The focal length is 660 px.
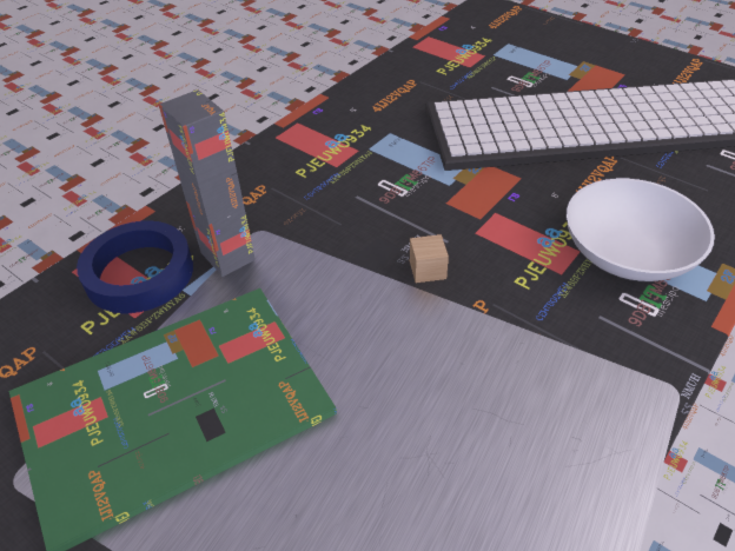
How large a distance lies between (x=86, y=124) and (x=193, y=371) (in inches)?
89.57

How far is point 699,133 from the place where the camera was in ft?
2.533

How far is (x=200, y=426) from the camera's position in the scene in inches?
20.69

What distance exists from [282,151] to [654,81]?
0.512 meters

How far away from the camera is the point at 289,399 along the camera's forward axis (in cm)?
54.1

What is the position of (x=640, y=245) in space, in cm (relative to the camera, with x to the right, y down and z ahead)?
(27.5, -3.0, 66.2)

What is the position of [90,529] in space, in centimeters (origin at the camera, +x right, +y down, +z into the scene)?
(-19.5, 17.9, 47.1)

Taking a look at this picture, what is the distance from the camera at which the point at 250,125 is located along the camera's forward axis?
2.507m

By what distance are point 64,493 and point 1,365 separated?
0.518ft

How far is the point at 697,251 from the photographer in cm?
62.7

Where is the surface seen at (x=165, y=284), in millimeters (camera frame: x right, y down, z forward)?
(-187, 8, 618)

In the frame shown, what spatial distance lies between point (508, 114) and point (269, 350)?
1.428ft

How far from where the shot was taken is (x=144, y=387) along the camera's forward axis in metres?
0.553

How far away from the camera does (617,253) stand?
655 mm

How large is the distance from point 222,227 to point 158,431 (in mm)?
192

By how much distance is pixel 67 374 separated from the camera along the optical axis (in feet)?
1.851

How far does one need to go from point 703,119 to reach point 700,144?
1.71 inches

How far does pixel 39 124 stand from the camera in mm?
2545
